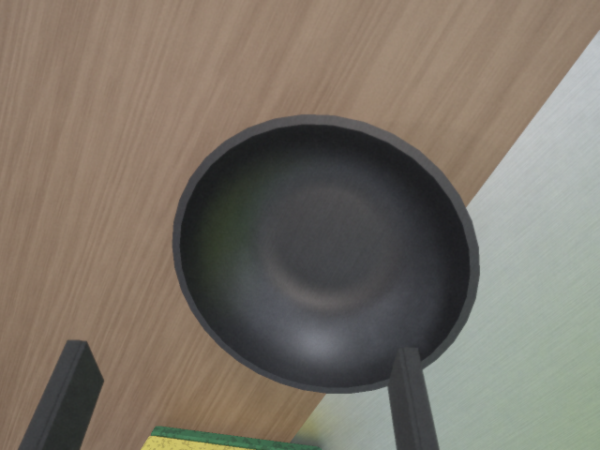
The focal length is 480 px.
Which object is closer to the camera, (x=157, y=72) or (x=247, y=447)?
(x=157, y=72)

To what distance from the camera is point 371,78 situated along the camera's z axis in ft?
0.548

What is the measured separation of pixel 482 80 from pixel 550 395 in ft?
0.443

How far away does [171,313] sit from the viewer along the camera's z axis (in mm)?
226

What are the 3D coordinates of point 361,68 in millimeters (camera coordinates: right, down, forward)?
(22, -55, 167)

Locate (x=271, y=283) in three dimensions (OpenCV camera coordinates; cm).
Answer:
(-1.2, 2.5, 20.1)

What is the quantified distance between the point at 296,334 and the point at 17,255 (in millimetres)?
144

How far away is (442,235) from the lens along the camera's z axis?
0.167 m

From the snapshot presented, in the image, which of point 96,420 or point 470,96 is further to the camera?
point 96,420

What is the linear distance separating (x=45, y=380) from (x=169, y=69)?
18.9cm

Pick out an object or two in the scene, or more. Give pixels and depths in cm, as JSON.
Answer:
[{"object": "bowl", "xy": [324, 252], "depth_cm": 19.2}]

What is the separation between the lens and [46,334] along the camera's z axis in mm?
248

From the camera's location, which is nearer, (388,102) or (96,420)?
(388,102)

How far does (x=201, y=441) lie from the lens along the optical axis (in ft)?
0.807

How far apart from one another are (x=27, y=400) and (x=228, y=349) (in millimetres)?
162

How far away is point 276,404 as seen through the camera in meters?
0.234

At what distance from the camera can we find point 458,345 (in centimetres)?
20.1

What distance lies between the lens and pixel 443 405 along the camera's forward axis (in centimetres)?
21.4
